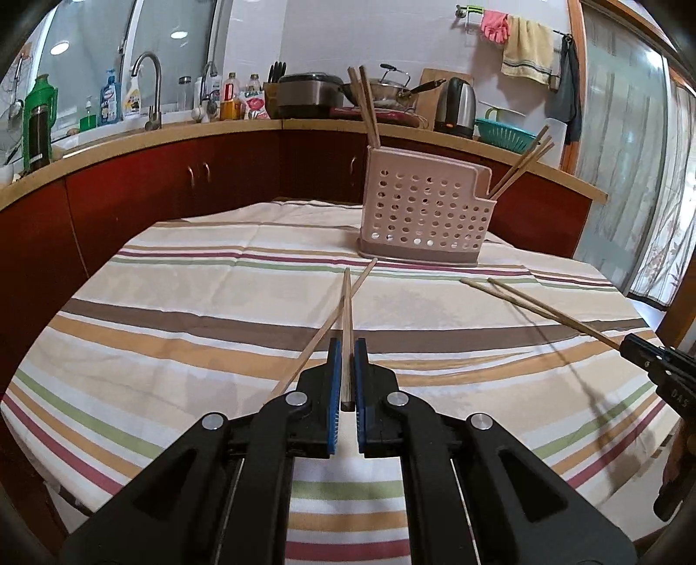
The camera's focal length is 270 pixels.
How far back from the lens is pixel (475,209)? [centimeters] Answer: 32.7 centimeters
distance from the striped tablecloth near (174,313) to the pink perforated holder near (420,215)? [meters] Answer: 0.309 meters
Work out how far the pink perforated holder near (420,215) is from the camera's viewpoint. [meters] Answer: 0.327 meters
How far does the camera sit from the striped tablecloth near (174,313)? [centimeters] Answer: 23.3 centimeters
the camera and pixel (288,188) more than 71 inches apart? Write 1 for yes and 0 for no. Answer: 0
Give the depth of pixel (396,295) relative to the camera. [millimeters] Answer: 298 millimeters
